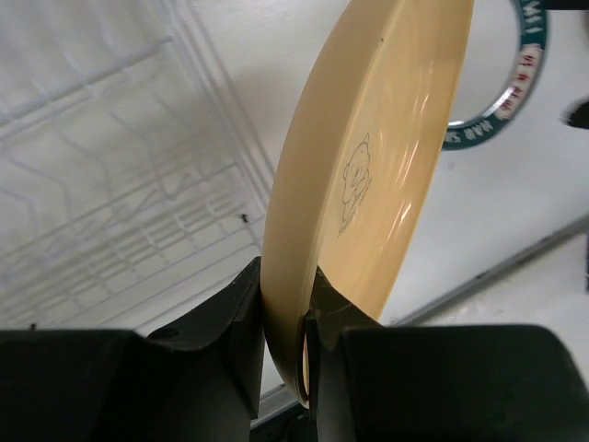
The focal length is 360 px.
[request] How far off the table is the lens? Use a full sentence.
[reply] The camera is 34.6 centimeters above the table.
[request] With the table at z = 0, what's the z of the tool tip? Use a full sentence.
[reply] To bring its tips level with the table, the hand must descend 22.0 centimeters.
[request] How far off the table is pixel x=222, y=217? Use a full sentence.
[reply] Pixel x=222, y=217 is 0.0 centimeters above the table.
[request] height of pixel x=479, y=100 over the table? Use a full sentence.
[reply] Pixel x=479, y=100 is 1.6 centimeters above the table.
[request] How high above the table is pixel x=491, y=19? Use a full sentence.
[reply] Measured up from the table, pixel x=491, y=19 is at 1.6 centimeters.
